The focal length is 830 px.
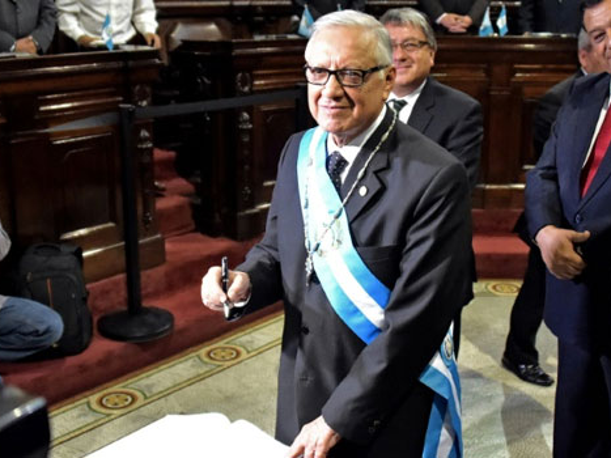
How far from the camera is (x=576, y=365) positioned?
235cm

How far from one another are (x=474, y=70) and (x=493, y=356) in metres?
1.95

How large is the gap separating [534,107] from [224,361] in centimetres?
252

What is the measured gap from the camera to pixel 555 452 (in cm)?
245

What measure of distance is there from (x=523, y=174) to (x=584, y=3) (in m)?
2.69

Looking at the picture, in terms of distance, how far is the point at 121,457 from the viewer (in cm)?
132

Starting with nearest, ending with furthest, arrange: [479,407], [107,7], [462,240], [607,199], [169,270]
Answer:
1. [462,240]
2. [607,199]
3. [479,407]
4. [169,270]
5. [107,7]

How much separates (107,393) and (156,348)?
32 centimetres

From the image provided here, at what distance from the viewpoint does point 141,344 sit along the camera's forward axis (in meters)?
3.50

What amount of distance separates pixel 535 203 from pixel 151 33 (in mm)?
3034

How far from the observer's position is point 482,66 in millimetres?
4929

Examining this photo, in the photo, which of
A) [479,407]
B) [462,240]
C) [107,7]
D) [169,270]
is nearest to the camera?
[462,240]

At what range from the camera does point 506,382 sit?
3.48 metres

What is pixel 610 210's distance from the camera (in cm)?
223

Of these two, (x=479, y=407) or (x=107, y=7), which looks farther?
(x=107, y=7)

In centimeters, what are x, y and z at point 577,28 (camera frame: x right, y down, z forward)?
(172, -127, 522)

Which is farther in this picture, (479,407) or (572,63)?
(572,63)

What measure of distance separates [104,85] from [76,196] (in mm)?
509

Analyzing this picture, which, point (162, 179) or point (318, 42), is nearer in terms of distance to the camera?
point (318, 42)

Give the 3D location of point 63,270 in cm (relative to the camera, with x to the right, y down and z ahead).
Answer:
(-95, 16, 327)

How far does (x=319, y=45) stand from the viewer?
1.61 metres

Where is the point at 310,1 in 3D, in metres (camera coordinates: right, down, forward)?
(0.03, -1.41, 5.16)

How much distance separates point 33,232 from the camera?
11.6 feet
